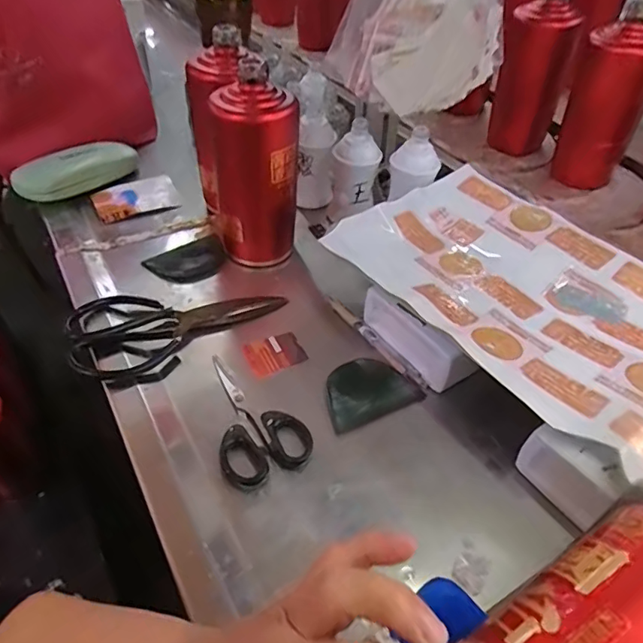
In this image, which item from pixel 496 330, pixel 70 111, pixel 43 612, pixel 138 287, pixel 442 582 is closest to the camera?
pixel 43 612

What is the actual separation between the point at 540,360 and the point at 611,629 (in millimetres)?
231

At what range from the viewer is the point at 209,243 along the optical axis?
1.839ft

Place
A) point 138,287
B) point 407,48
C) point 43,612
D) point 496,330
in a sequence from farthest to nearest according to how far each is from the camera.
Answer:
point 138,287, point 407,48, point 496,330, point 43,612

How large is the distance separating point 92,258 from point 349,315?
0.916 feet

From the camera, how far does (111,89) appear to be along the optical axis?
0.676 m

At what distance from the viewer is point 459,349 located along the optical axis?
0.408 meters

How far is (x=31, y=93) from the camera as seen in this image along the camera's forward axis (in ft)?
2.026

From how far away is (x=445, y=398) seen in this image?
433 mm

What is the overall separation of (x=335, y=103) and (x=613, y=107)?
317 millimetres

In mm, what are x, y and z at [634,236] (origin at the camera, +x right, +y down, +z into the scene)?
(352, -96, 576)

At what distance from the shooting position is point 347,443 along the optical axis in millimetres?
400

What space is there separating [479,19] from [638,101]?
0.742 ft

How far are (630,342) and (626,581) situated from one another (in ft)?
0.848

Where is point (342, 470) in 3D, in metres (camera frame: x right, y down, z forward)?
(0.016, 0.111, 0.383)

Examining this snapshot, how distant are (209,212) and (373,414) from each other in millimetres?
343

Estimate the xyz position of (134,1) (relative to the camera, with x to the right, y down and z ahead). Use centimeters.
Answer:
(-36.9, -63.1, 100.8)

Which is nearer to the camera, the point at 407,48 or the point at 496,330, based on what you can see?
the point at 496,330

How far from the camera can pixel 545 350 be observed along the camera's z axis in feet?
1.340

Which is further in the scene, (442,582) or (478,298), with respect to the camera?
(478,298)

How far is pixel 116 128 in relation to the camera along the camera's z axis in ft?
2.350

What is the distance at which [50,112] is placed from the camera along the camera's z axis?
64.8 centimetres

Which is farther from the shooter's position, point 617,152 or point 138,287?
point 617,152
